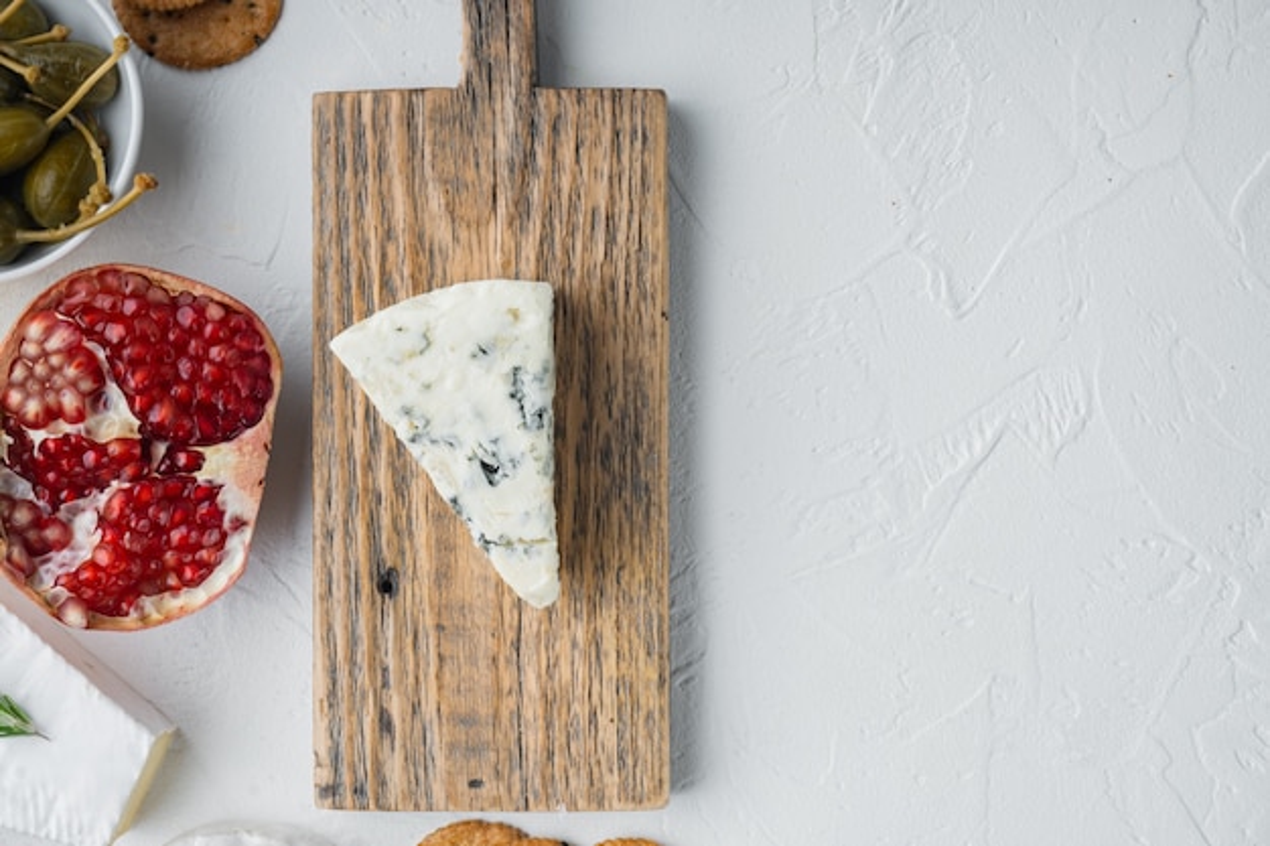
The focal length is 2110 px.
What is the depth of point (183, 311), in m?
0.565
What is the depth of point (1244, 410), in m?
0.596
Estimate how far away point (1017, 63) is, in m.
0.593
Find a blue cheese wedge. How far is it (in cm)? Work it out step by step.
Location: (473, 410)
Opposite edges: (429, 293), (550, 601)
Size in pixels = sqrt((550 - 429)^2 + (601 - 293)^2) = 331 px
Real size: about 8.8 cm
Distance = focal length * real size / size in pixels = 2110 * 8.8 / 331 = 56.1 cm
